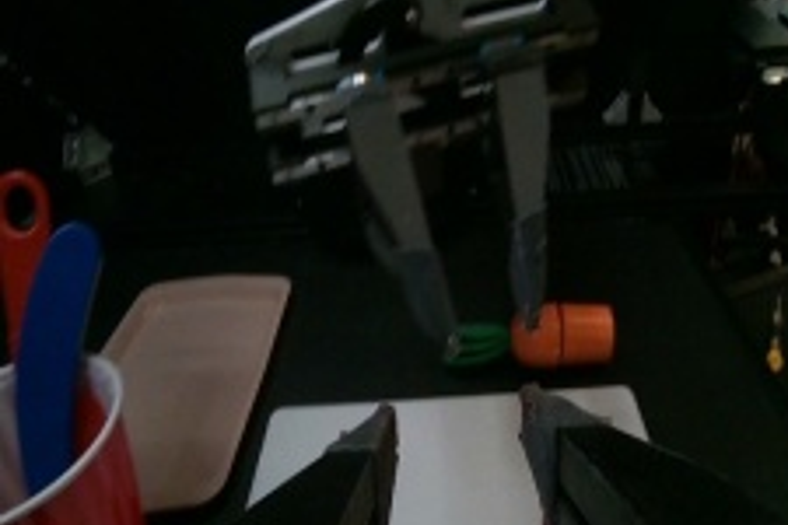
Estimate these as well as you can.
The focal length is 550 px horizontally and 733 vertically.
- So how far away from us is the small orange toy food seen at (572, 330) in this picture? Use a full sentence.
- Along the camera's viewing axis, the small orange toy food seen at (572, 330) is 39.9 cm out.
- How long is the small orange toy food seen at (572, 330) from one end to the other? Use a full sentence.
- In real life, the small orange toy food seen at (572, 330) is about 7.4 cm long.
